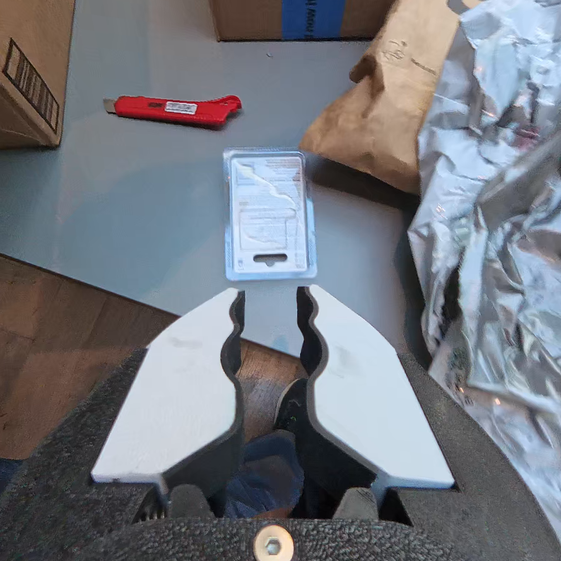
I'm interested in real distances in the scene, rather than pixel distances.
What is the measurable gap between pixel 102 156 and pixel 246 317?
0.251m

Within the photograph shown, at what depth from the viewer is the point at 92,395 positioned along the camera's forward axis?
7.5 cm

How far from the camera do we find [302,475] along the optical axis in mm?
715

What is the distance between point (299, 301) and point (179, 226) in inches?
10.24

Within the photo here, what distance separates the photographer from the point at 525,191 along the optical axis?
242 millimetres

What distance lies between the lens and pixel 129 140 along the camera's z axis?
397 millimetres

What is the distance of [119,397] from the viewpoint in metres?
0.075

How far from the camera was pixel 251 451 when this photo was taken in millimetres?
733

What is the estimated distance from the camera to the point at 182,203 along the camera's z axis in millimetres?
371

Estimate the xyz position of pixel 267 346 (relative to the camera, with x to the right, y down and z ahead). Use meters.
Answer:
(-0.014, 0.067, 0.322)

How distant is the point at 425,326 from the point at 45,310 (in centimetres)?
119.4

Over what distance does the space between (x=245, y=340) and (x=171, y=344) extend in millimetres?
238

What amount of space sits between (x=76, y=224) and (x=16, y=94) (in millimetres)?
123

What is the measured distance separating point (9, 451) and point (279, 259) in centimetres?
112.4

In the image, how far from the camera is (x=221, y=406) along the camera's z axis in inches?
2.90

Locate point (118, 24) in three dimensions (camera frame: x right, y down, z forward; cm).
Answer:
(-20.4, -31.5, 45.1)

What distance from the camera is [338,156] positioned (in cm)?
31.6

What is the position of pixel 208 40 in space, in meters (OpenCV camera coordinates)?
(-0.089, -0.289, 0.442)
